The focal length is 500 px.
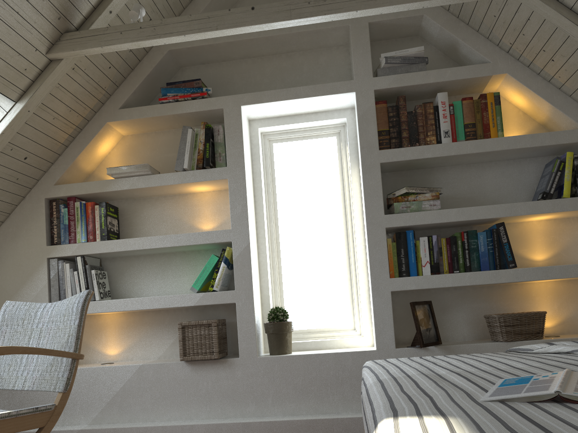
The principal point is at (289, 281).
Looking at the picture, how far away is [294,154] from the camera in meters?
2.94

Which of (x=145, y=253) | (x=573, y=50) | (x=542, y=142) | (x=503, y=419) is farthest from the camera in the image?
(x=145, y=253)

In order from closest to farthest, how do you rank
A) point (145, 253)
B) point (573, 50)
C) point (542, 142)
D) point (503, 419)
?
point (503, 419) → point (573, 50) → point (542, 142) → point (145, 253)

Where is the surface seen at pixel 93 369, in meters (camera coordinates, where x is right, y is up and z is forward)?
(-1.04, -0.47, 2.64)

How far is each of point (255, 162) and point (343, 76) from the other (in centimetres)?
68

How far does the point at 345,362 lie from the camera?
2482 mm

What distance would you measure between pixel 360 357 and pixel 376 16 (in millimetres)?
1748

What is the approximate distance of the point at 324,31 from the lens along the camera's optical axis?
2.62m

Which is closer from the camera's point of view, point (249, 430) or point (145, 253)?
point (249, 430)

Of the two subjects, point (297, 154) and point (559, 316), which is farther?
point (297, 154)

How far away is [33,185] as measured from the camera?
2730 mm

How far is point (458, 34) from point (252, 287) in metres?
1.65

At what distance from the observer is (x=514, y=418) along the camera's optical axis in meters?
0.86

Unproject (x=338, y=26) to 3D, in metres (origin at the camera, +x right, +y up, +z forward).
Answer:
(0.26, 1.33, 2.58)

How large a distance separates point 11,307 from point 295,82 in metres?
1.88

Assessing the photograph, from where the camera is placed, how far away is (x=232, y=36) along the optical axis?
8.69ft

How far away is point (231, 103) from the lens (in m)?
2.63

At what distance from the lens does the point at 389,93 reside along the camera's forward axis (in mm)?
2593

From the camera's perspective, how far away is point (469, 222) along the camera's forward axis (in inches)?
98.9

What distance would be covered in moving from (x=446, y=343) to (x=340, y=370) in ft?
1.91

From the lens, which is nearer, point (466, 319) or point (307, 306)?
point (466, 319)

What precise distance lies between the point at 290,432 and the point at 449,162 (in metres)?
1.60

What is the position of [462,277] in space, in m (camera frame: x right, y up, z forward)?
(0.85, 0.02, 2.43)
